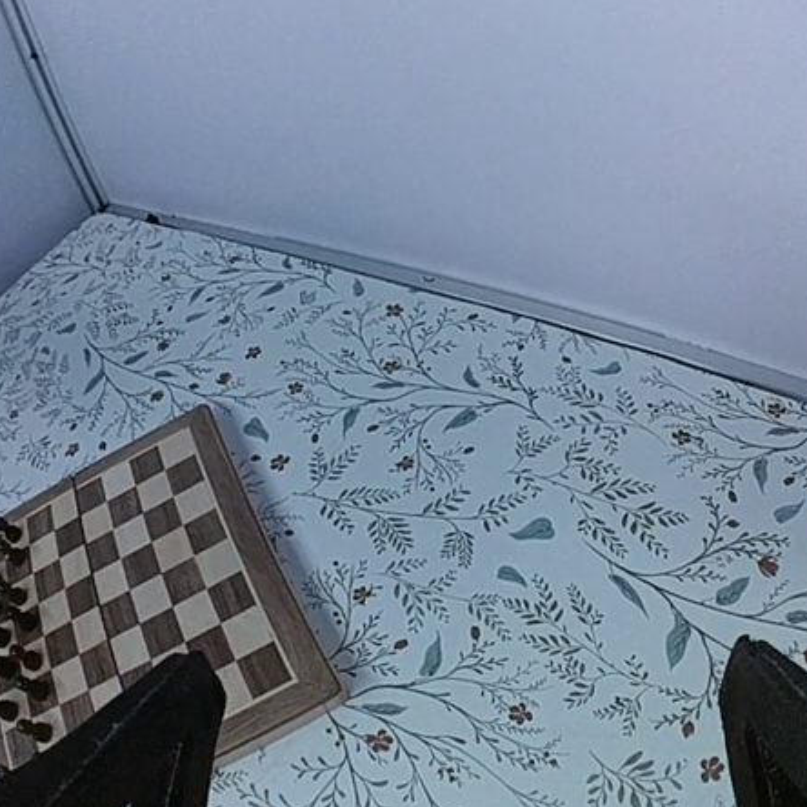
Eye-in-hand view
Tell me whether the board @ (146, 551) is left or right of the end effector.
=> left
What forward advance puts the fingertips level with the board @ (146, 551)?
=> around 0.261 m
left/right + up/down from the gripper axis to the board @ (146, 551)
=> left 0.240 m, down 0.215 m
